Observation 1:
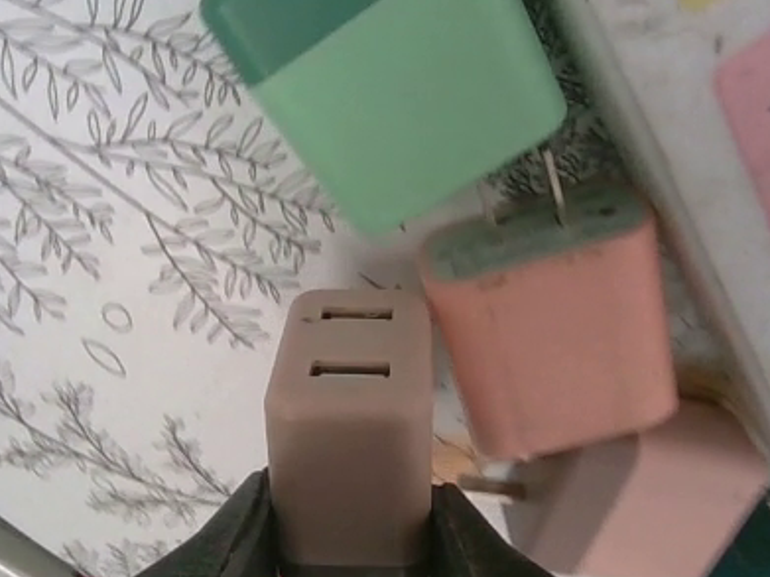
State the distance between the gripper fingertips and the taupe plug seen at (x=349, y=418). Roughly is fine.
3 centimetres
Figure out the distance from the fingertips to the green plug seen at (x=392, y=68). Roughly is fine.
8 centimetres
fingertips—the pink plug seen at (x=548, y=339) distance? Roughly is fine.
5 centimetres
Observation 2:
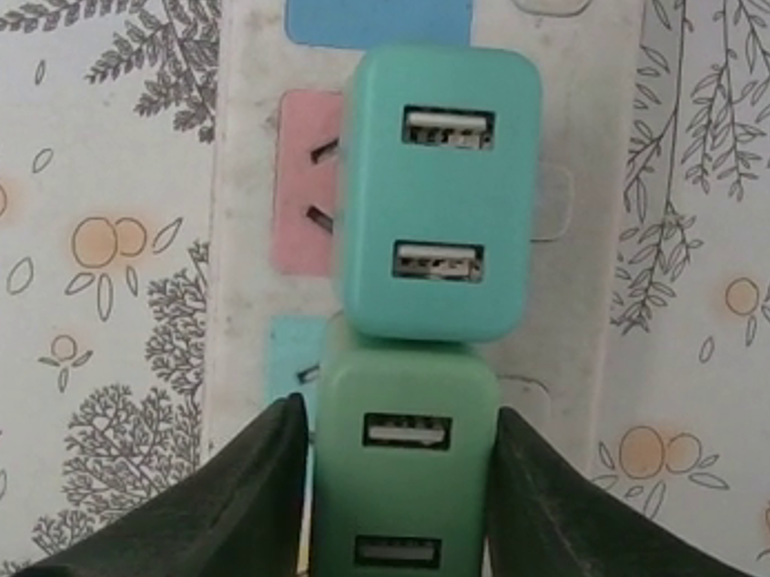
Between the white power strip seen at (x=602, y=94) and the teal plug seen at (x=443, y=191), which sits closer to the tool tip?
the teal plug
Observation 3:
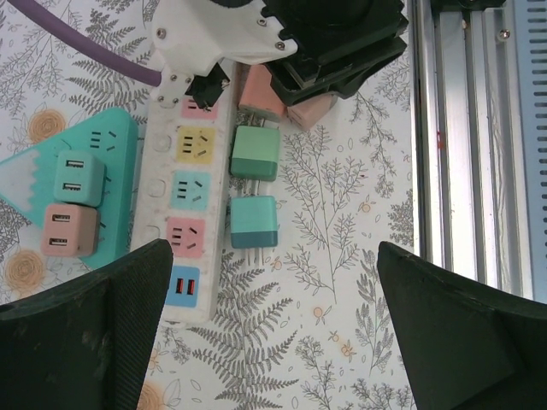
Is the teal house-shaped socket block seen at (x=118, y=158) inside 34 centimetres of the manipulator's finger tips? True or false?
true
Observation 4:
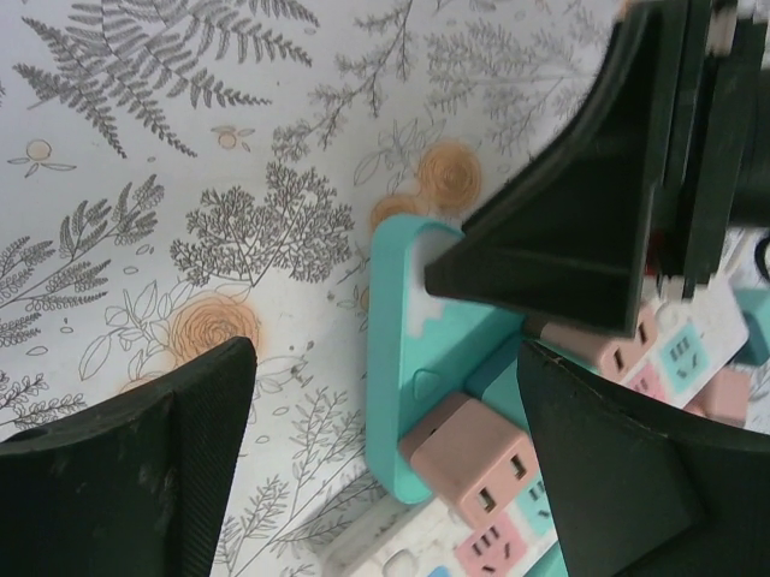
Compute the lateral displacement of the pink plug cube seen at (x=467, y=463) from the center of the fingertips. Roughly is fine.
right by 3 centimetres
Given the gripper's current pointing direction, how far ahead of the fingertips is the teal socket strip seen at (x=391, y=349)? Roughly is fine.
3 centimetres
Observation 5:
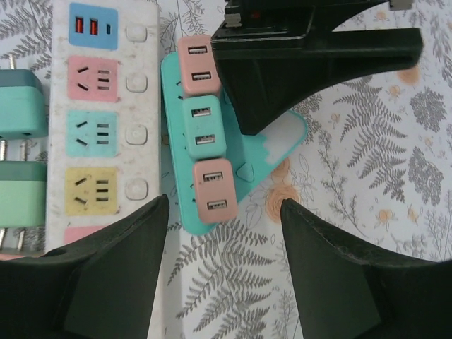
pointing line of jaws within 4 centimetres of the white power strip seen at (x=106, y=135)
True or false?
false
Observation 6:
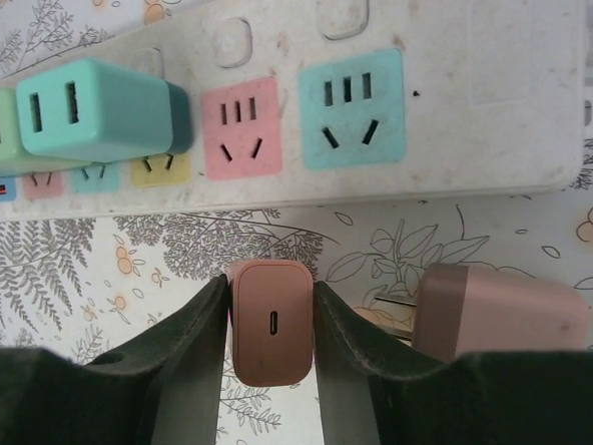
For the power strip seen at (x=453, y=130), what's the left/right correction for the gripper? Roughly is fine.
right by 5 centimetres
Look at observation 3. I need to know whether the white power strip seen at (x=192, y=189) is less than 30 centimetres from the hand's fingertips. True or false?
true
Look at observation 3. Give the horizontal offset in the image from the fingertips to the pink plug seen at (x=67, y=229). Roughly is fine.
left by 16 centimetres
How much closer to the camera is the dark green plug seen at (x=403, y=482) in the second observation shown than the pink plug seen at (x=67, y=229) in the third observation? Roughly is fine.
13 centimetres
